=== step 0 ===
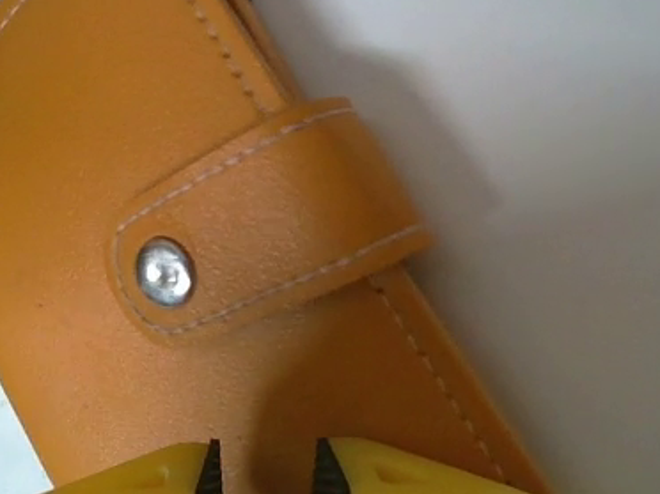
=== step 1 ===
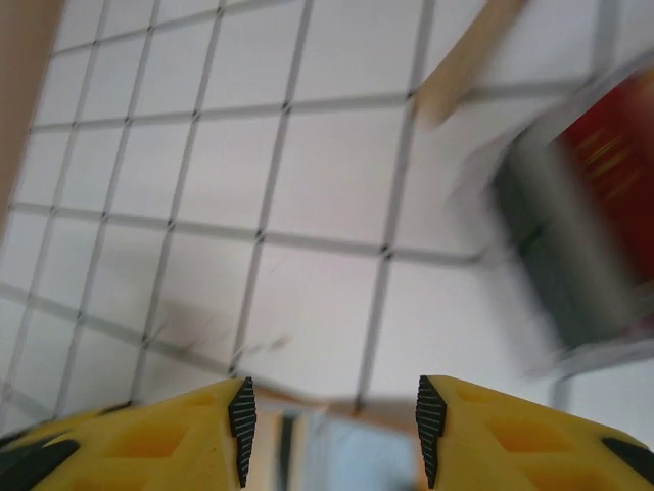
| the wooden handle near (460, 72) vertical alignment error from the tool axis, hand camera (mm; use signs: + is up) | +62 |
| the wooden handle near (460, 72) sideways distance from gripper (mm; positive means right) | +66 |
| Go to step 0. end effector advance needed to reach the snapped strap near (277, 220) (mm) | 8 |
